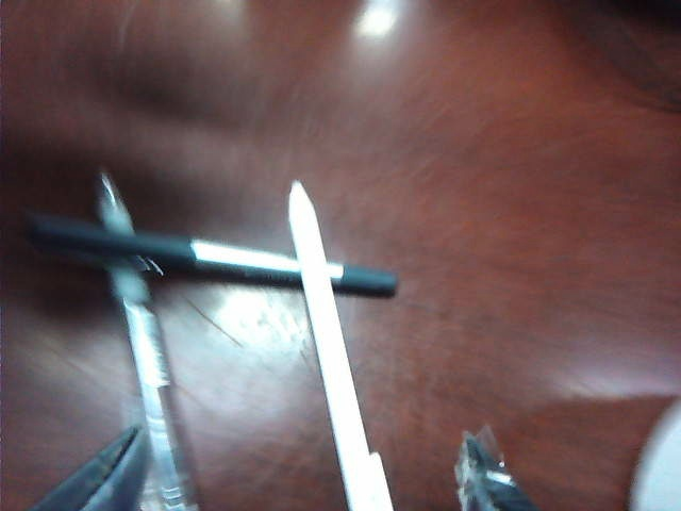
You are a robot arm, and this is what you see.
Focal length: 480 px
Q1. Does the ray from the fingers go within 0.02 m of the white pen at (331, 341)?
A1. No.

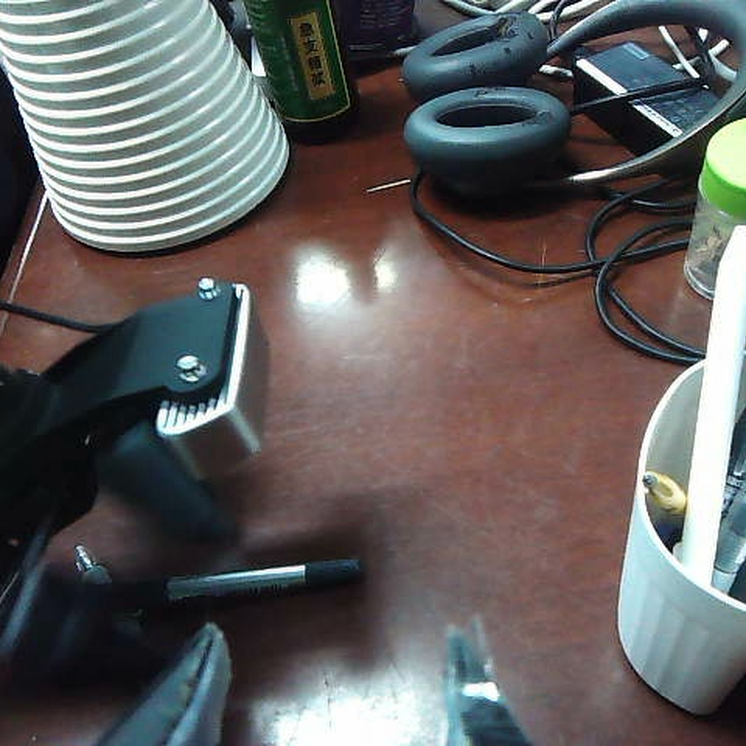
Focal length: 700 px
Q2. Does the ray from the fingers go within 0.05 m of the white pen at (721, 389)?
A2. No.

